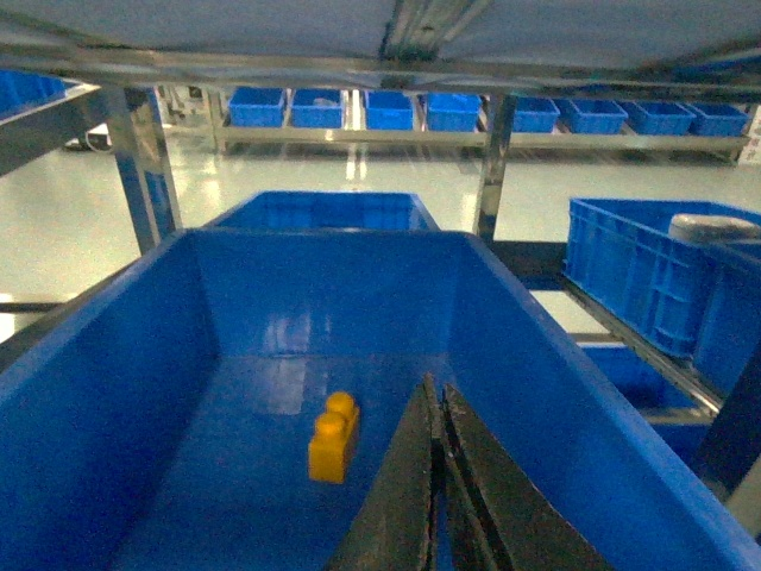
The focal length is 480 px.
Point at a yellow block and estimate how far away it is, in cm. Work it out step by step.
Location: (337, 427)
Endpoints: (323, 480), (345, 393)
Size in the image = √((345 − 323)² + (480 − 393)²) = 90 px
Physical size ≈ 8.0 cm
Depth = focal length × physical size / size in the image = 480 × 8.0 / 90 = 42.7 cm
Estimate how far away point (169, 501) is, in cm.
41.1
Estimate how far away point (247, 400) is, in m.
0.541
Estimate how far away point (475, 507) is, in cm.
7.5
